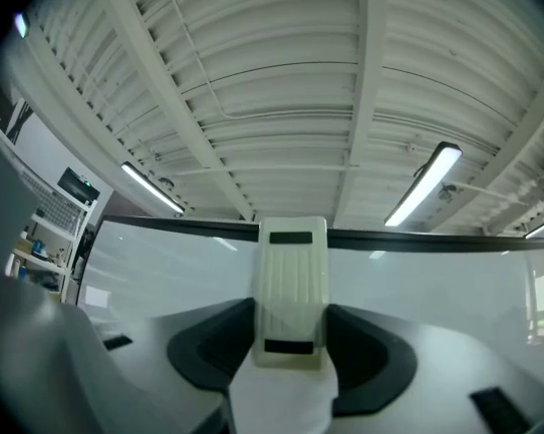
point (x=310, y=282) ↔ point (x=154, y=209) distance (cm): 399.0
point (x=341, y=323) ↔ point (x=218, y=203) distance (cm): 313.1
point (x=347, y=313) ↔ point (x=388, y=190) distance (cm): 217.1
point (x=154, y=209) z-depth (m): 3.034
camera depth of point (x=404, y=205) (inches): 46.9
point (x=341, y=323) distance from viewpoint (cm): 7.5
